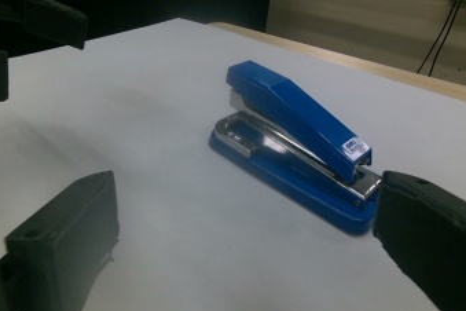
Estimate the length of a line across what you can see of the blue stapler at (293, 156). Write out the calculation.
True span ≈ 5.9 cm
Edge pixels: (275, 186), (324, 108)
Span in pixels = √((324 - 275)² + (186 - 108)²) = 92 px
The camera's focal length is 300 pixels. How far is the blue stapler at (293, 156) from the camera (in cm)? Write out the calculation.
Distance = focal length · true span / span in pixels = 300 · 5.9 / 92 = 19.2 cm
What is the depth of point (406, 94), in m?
0.307
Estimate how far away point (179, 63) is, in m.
0.382
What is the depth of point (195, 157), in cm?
23.0
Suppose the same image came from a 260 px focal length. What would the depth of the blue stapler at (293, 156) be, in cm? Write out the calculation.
Distance = focal length · true span / span in pixels = 260 · 5.9 / 92 = 16.7 cm
